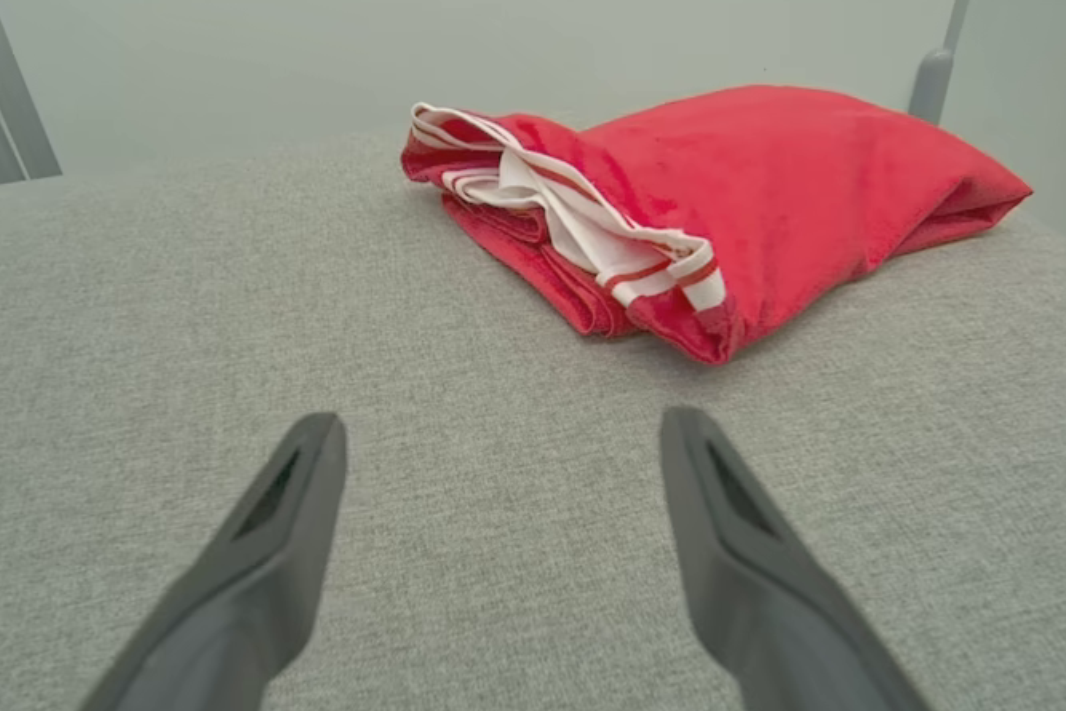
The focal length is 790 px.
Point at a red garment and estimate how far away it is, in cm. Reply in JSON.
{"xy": [838, 184], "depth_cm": 29.9}
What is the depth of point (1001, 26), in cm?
205.1
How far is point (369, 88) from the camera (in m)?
0.771
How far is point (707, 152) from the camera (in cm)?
31.0
